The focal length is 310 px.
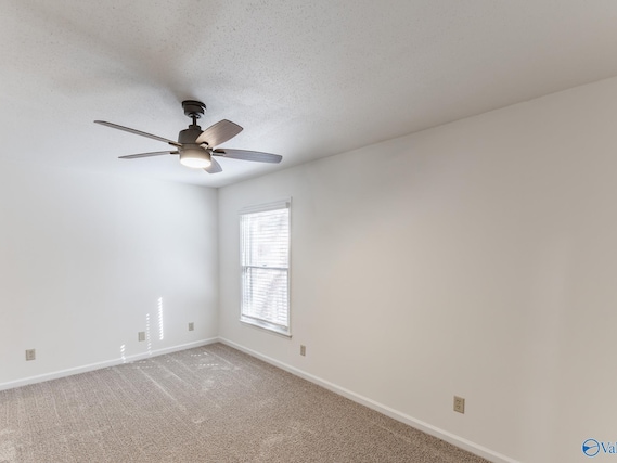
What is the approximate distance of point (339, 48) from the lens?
4.85 feet

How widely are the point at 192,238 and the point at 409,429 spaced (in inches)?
144

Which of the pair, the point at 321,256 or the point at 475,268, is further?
the point at 321,256

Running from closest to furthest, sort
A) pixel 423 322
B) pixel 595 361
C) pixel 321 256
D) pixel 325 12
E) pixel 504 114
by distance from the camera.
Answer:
pixel 325 12
pixel 595 361
pixel 504 114
pixel 423 322
pixel 321 256

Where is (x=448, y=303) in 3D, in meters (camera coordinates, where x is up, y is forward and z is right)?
(-0.55, 2.39, 1.07)

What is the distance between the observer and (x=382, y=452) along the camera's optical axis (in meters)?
2.25

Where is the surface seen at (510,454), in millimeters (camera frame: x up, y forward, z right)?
(-1489, 2088, 1342)

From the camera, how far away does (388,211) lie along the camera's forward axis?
2765mm

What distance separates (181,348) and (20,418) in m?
1.90

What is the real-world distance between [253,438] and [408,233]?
2054 mm

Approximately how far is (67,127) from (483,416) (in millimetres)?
3757

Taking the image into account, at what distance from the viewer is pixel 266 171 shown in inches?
152

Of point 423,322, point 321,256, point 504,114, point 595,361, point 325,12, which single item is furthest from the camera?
point 321,256

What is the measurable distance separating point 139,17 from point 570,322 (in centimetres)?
275

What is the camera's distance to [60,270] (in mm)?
3525

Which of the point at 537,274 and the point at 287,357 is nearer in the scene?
the point at 537,274

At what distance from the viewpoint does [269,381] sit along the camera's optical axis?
11.2 ft

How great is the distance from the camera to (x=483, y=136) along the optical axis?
2238 millimetres

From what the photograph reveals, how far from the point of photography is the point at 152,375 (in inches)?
139

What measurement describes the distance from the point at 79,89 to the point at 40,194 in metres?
2.35

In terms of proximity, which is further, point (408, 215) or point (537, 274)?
point (408, 215)

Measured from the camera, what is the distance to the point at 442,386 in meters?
2.41

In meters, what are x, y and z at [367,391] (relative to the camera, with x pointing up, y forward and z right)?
(-1.50, 2.90, 0.55)
